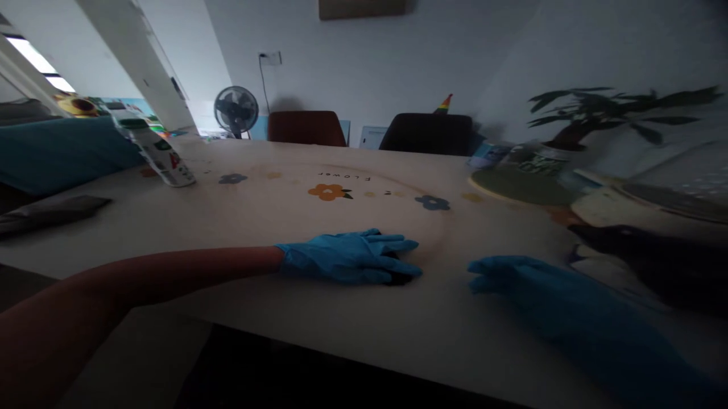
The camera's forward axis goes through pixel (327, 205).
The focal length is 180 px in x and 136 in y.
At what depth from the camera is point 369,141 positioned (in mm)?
1635

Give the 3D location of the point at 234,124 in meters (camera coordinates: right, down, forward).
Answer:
(-0.776, -0.897, 1.477)

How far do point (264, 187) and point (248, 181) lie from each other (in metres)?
0.066

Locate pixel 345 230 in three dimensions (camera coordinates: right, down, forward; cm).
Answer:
(3.3, 6.2, 32.5)

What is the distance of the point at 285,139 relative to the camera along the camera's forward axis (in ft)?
2.974

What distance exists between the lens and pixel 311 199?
1.404 ft

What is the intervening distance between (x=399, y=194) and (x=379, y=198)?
58mm

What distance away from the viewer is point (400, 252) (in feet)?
0.937

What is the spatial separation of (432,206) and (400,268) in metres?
0.245

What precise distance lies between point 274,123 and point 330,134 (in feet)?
0.956

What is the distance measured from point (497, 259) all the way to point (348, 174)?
422mm

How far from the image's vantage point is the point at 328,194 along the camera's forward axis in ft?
1.474

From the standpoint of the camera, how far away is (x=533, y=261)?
201mm

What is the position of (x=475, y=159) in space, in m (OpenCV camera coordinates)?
(0.516, -0.211, 0.612)

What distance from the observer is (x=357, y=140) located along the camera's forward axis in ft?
5.369

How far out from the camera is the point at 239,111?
4.552 ft

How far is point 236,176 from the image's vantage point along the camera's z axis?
1.730 ft
